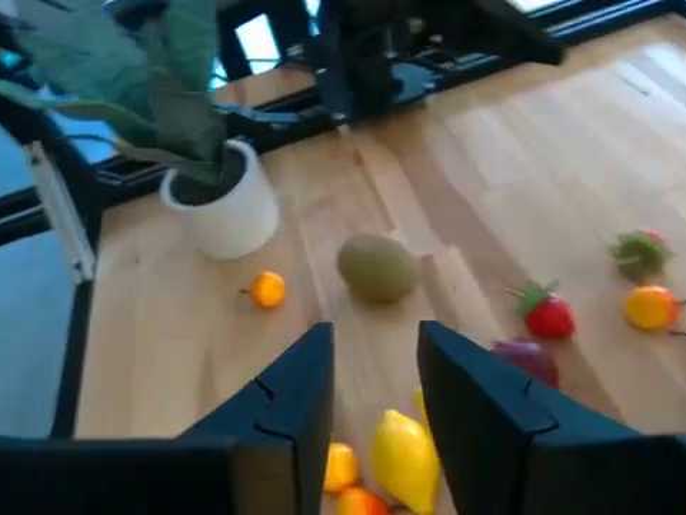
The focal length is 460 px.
Estimate the true distance between the surface at (x=416, y=215) and the surface at (x=669, y=243). Answer in a sentence.
A string stretched from the surface at (x=416, y=215) to the surface at (x=669, y=243) would measure 208 millimeters.
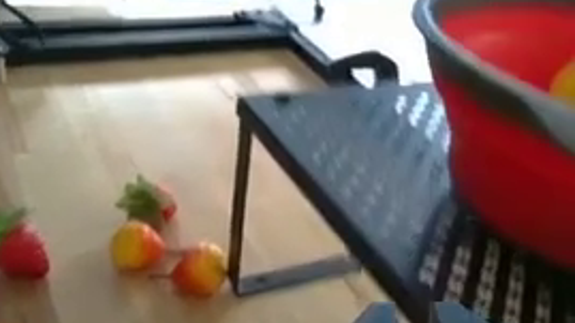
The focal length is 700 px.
Estimate the true distance between the surface at (x=467, y=204) and the surface at (x=225, y=317). Answer in a sentence.
A string stretched from the surface at (x=467, y=204) to the surface at (x=225, y=317) would measure 193 millimeters.
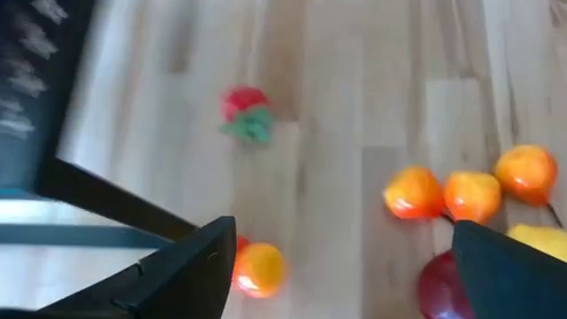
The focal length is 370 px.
Estimate the true distance between the surface at (x=83, y=23) and the surface at (x=296, y=111). Answer in a sentence.
A string stretched from the surface at (x=83, y=23) to the surface at (x=296, y=111) would measure 148 millimeters.
